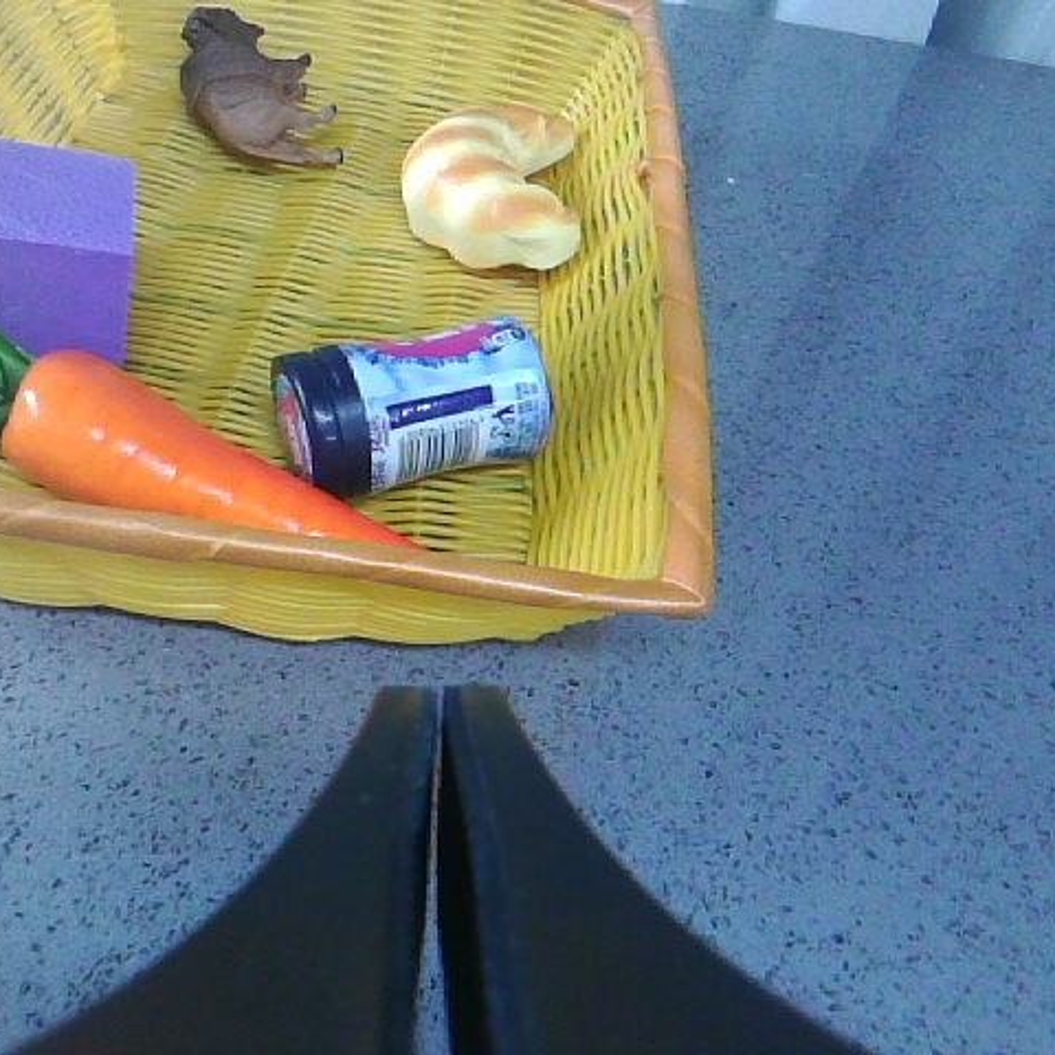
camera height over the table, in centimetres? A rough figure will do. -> 27
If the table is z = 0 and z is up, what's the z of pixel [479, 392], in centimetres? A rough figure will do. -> 5
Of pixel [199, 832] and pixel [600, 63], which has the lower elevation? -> pixel [199, 832]
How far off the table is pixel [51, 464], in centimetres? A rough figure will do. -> 4
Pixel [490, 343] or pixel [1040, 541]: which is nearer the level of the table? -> pixel [1040, 541]
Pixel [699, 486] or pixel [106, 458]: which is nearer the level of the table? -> pixel [106, 458]
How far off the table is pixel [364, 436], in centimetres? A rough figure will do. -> 5
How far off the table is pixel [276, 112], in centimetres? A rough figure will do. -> 3
